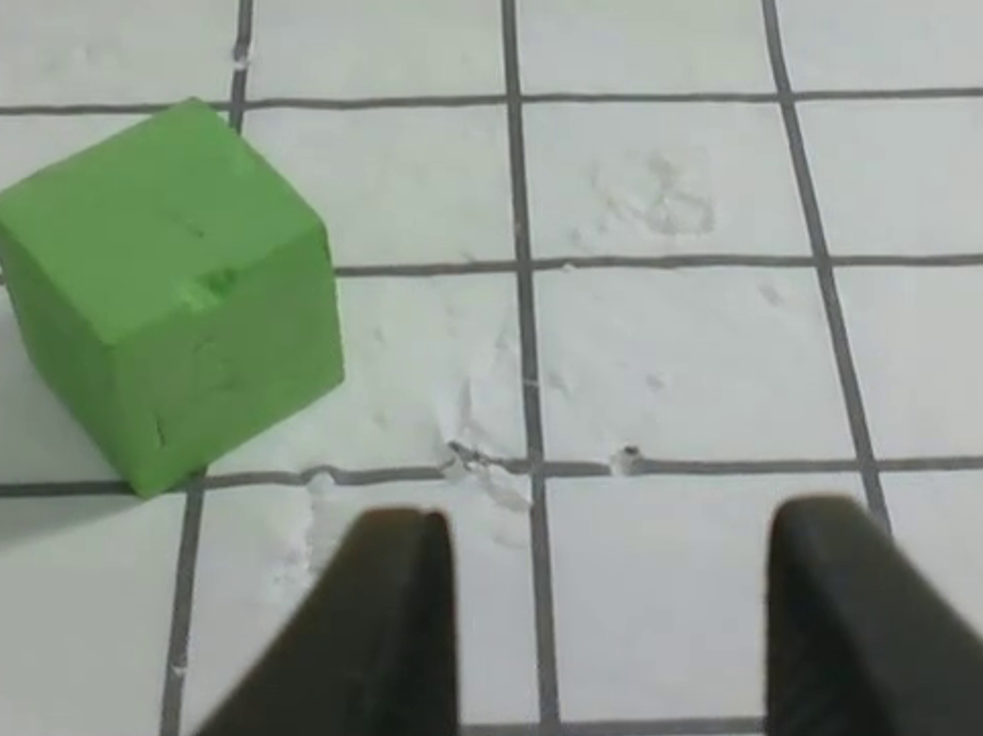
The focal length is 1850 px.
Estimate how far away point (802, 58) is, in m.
0.33
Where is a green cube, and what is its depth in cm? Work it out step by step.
Location: (162, 243)
Edges: (92, 147), (258, 430)
Apparent size = √((258 − 92)² + (430 − 147)²) = 328 px
Actual size ≈ 4.6 cm
Distance = focal length × actual size ÷ apparent size = 1850 × 4.6 ÷ 328 = 25.9 cm
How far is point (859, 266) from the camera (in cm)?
29.4
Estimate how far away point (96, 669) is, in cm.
24.0
